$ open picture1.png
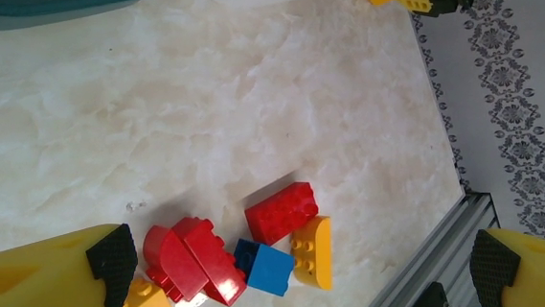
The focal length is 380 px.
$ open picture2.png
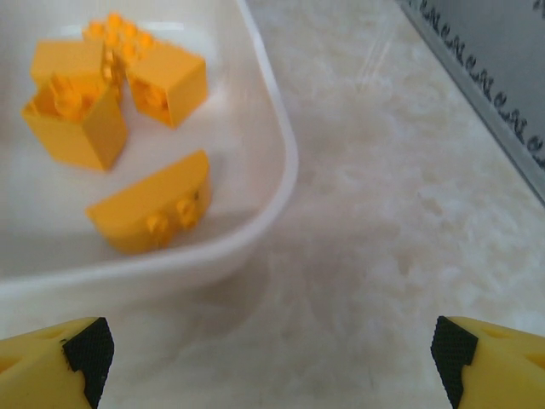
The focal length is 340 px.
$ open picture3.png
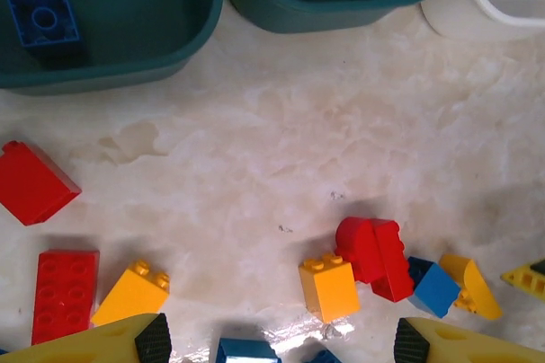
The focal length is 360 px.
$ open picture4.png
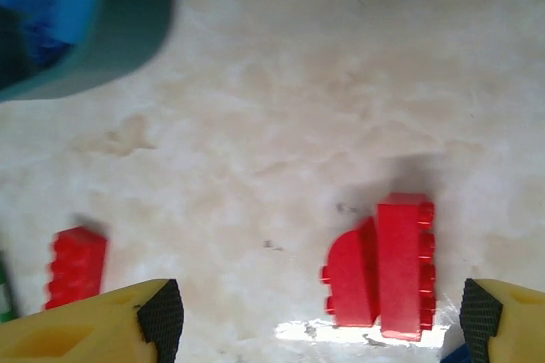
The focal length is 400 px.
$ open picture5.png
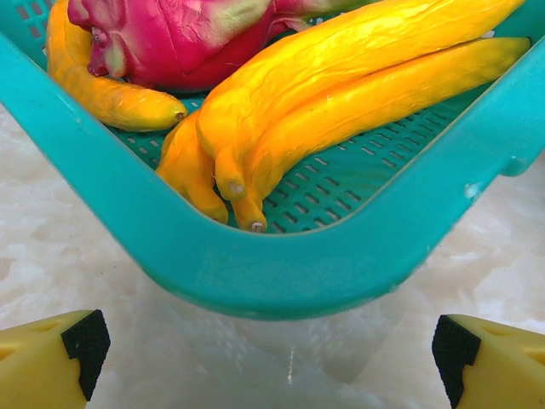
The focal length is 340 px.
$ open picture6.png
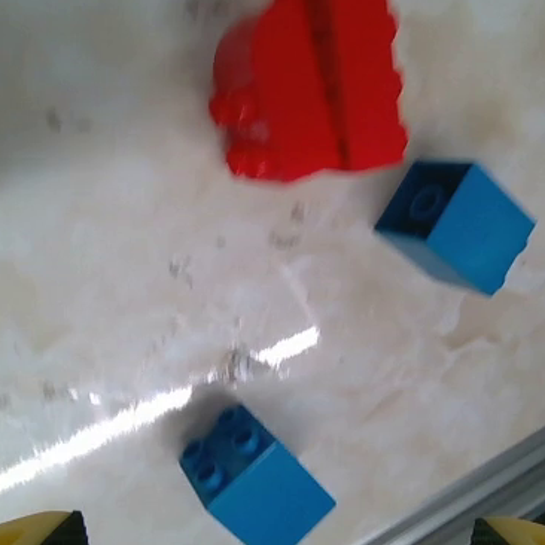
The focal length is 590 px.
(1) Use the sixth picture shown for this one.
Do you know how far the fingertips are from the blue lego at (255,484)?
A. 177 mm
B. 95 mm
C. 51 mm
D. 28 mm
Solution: B. 95 mm
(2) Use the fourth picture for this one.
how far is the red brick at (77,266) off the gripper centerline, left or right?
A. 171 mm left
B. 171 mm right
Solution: A. 171 mm left
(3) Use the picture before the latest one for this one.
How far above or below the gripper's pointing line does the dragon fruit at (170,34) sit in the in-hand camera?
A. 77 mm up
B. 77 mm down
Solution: A. 77 mm up
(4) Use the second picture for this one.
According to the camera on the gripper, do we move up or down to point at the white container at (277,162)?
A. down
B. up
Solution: B. up
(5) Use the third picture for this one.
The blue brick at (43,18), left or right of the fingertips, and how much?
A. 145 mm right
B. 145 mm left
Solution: B. 145 mm left
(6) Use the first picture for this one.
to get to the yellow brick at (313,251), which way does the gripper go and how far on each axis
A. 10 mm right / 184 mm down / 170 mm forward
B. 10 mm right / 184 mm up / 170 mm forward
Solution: A. 10 mm right / 184 mm down / 170 mm forward
